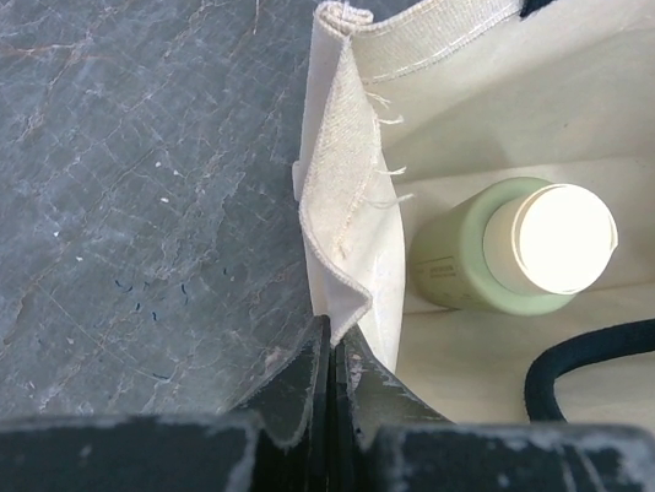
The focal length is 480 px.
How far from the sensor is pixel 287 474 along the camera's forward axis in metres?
0.045

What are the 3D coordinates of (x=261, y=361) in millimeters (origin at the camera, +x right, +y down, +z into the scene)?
(-47, 82, 341)

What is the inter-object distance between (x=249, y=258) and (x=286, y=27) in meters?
0.175

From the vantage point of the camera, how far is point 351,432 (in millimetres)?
65

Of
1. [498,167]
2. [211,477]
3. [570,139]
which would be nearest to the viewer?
[211,477]

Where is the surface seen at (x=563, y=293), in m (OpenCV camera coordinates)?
(0.099, 0.020, 0.197)

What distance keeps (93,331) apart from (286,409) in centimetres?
30.6

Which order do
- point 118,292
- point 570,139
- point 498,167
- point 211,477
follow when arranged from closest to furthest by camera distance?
point 211,477, point 570,139, point 498,167, point 118,292

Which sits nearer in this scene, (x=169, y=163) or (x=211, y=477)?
(x=211, y=477)

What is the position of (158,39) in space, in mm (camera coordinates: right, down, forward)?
(-124, -151, 358)

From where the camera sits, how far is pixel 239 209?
1.146 feet

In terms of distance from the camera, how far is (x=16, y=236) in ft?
1.121

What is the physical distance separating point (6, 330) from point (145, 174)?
0.145 metres

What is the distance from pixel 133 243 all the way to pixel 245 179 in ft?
0.303

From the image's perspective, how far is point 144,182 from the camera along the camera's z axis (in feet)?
1.144

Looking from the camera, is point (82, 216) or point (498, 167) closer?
point (498, 167)

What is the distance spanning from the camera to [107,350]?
0.338 metres

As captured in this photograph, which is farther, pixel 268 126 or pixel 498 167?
pixel 268 126

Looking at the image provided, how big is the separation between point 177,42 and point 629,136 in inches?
12.51

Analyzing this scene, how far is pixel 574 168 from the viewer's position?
0.329m

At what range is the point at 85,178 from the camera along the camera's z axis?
0.347 metres

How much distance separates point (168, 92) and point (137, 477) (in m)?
0.363

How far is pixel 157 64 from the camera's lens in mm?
356
